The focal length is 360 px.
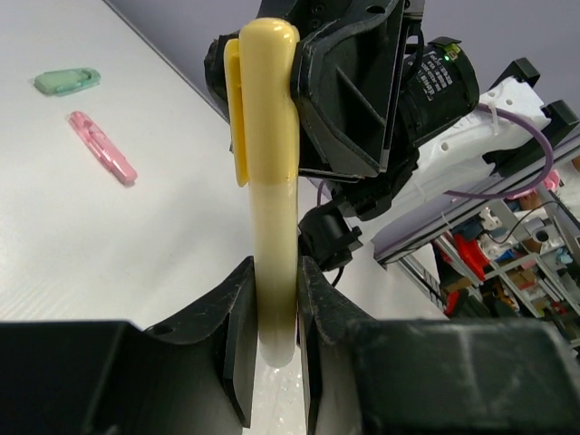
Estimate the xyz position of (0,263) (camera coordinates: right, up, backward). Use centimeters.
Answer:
(-25.0, -3.5, -30.0)

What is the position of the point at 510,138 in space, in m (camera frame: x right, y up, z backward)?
(0.230, 0.089, -0.370)

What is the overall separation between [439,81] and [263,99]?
18.3 cm

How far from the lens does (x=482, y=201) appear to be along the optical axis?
28.90 inches

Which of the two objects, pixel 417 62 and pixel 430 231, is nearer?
pixel 417 62

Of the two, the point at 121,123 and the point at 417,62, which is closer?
the point at 417,62

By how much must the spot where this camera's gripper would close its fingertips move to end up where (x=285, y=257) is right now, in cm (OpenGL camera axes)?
(0.3, 0.4, 3.0)

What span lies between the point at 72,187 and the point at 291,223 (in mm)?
365

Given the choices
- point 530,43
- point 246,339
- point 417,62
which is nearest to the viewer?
point 246,339

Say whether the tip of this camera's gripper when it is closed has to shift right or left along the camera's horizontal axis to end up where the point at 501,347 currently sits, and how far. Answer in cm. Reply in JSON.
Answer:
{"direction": "right", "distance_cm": 2.6}

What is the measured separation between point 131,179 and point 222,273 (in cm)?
16.7

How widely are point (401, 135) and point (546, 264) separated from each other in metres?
3.977

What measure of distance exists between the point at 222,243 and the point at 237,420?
1.462 feet

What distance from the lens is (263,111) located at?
0.308 ft

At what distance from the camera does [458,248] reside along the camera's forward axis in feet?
4.631

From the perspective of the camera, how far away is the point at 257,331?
9.1cm

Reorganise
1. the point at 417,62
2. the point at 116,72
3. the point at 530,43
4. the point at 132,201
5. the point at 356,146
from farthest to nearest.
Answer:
the point at 530,43
the point at 116,72
the point at 132,201
the point at 417,62
the point at 356,146

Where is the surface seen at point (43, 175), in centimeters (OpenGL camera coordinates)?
(-26.2, 5.0, -37.0)

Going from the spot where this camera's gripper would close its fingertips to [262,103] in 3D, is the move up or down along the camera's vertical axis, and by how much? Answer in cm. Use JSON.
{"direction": "up", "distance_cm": 4.7}

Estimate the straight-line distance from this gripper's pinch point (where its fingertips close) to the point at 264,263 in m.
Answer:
0.030

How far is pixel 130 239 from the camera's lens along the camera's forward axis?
404 mm

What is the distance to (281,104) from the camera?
94 mm

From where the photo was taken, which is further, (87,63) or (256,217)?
(87,63)

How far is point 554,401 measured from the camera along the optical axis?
3.1 cm

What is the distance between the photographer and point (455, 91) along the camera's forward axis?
233mm

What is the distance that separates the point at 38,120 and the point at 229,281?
0.422 meters

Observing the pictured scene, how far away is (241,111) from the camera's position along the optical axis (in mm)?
102
